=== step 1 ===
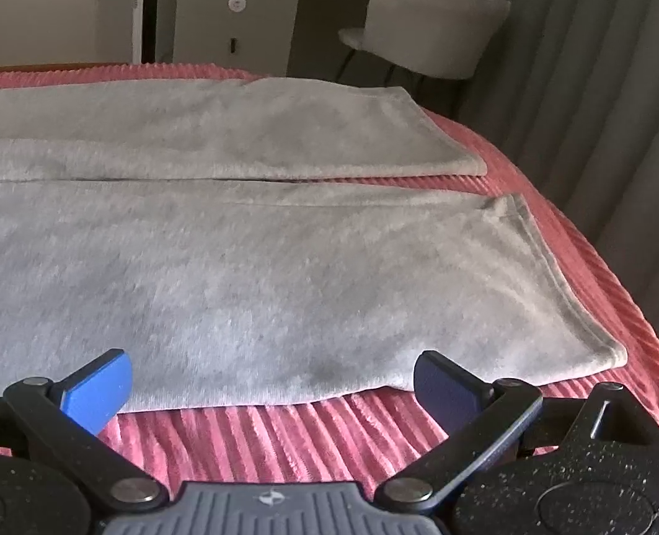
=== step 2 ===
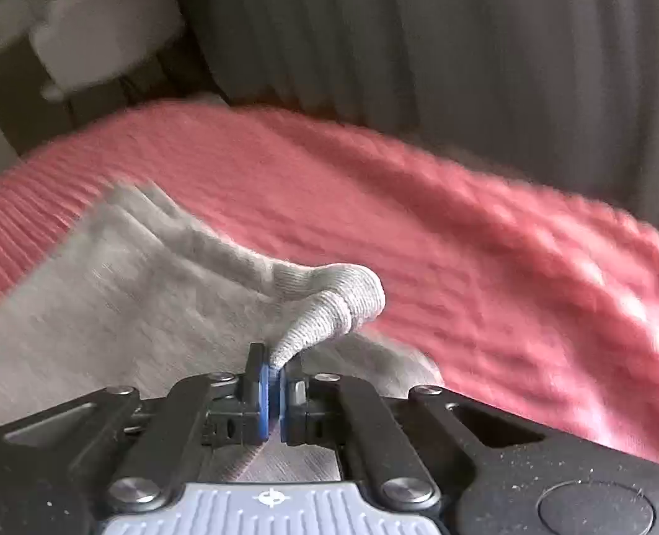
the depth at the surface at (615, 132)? In this image, the depth of the surface at (615, 132) is roughly 2.2 feet.
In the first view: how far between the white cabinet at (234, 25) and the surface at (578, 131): distance from the white cabinet at (234, 25) to the surface at (578, 131) is roughly 3.8 feet
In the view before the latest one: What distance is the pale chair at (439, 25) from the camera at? The pale chair at (439, 25) is at a depth of 4.1 feet.
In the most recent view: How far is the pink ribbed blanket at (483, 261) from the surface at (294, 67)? Between the pink ribbed blanket at (483, 261) and the surface at (294, 67), the distance is 3.9 feet.
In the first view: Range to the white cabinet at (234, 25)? The white cabinet at (234, 25) appears at a camera distance of 4.6 feet.
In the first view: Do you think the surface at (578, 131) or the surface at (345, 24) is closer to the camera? Of the surface at (578, 131) and the surface at (345, 24), the one in front from the camera's view is the surface at (578, 131).
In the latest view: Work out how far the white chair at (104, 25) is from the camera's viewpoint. The picture puts the white chair at (104, 25) at a depth of 3.4 feet.
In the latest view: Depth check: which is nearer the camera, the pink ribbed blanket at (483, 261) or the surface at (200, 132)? In the depth comparison of the pink ribbed blanket at (483, 261) and the surface at (200, 132), the closer one is the pink ribbed blanket at (483, 261).
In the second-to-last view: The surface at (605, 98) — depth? Judging by eye, the surface at (605, 98) is 3.6 feet from the camera.
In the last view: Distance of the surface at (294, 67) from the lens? The surface at (294, 67) has a depth from the camera of 4.1 feet.
